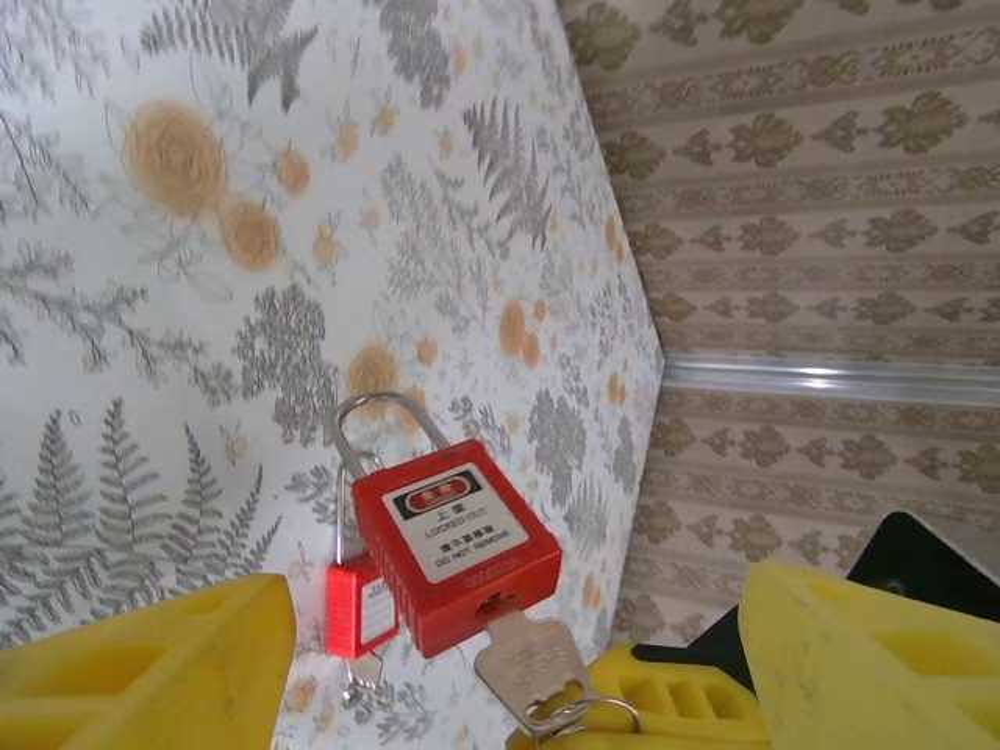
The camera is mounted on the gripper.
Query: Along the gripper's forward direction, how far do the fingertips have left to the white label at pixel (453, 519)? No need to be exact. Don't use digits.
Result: five centimetres
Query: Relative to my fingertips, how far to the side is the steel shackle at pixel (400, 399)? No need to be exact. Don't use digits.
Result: left six centimetres
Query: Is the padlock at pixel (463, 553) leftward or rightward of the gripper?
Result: left
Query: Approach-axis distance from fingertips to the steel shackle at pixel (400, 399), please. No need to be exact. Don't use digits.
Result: twenty-four centimetres
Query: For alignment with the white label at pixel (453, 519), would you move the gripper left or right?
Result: left
